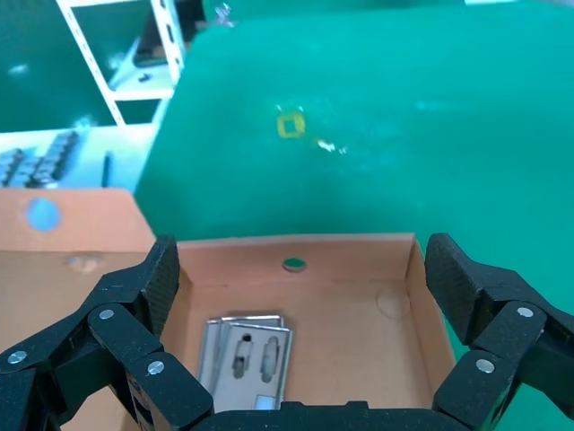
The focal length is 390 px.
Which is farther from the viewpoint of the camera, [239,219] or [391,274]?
[239,219]

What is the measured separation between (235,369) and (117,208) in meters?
0.135

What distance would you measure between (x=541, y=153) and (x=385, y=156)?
151 millimetres

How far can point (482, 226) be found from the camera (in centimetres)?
33.8

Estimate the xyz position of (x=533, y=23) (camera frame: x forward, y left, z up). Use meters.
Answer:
(0.559, -0.346, 0.269)

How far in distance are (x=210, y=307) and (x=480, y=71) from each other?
43.5cm

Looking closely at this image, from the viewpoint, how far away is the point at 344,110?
456 mm

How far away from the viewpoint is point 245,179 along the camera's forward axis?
1.297 ft

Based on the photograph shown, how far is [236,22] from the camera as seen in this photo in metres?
0.631

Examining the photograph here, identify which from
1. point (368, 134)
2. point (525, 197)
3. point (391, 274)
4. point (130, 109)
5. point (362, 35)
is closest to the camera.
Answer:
point (391, 274)

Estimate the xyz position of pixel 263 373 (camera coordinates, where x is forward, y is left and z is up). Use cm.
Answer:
(25.1, 1.6, -10.3)

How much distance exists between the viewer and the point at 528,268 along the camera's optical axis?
0.310 metres

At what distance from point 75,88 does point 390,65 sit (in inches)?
66.57

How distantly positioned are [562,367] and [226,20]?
2.214 ft

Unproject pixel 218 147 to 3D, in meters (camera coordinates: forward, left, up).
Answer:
(0.430, 0.076, 0.075)

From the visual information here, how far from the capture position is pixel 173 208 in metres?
0.375

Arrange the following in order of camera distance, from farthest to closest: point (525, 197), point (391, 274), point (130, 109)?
point (130, 109), point (525, 197), point (391, 274)

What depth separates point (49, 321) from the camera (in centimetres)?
23.7

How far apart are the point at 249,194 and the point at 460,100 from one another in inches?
10.74

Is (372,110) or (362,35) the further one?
(362,35)

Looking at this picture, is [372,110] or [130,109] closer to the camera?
[372,110]

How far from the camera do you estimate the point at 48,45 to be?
1674mm

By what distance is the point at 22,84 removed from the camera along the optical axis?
5.421ft
